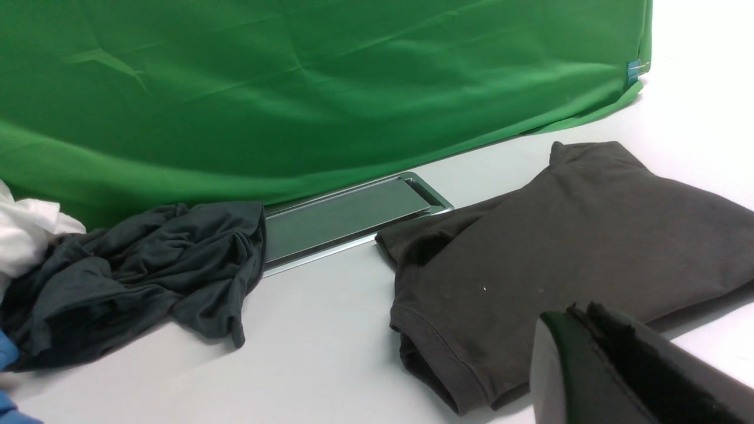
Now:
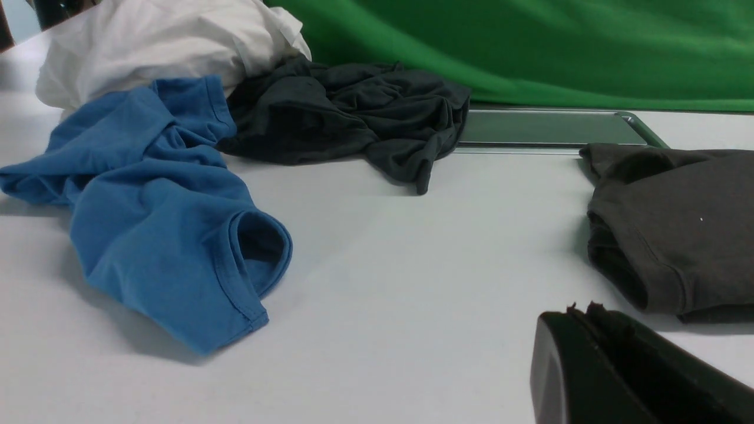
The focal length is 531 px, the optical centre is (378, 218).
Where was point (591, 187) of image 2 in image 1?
[393, 275]
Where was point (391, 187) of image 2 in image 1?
[207, 348]
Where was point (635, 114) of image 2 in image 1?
[415, 172]
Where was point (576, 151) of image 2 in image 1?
[373, 236]
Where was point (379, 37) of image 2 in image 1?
[151, 182]
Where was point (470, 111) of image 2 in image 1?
[268, 219]
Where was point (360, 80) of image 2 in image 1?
[144, 237]
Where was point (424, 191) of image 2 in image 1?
[241, 342]
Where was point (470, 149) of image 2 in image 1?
[278, 268]
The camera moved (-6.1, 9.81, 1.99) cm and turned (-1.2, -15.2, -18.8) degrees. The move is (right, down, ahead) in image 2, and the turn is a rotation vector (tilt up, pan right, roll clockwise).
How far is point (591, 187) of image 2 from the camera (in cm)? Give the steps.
Same point in image 1: (393, 275)
Lens distortion: small
With the camera's turn undone = (393, 275) rotated by (1.2, 15.2, 18.8) degrees = (517, 291)
Disparity in y = 291 - 187 = 104 px
Pixels from centre = 291 - 218 = 73 px
Depth = (focal length * move down - pixels from centre * move ahead) / disparity = (531 * 9.81 - 73 * 1.99) / 104 = (5209.11 - 145.27) / 104 = 5063.84 / 104 = 48.7 cm
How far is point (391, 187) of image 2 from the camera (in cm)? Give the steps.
Same point in image 1: (207, 348)
Lens distortion: small
With the camera's turn undone = (207, 348) rotated by (1.2, 15.2, 18.8) degrees = (323, 293)
Disparity in y = 293 - 187 = 106 px
Pixels from centre = 293 - 218 = 75 px
Depth = (focal length * move down - pixels from centre * move ahead) / disparity = (531 * 9.81 - 75 * 1.99) / 106 = (5209.11 - 149.25) / 106 = 5059.86 / 106 = 47.7 cm
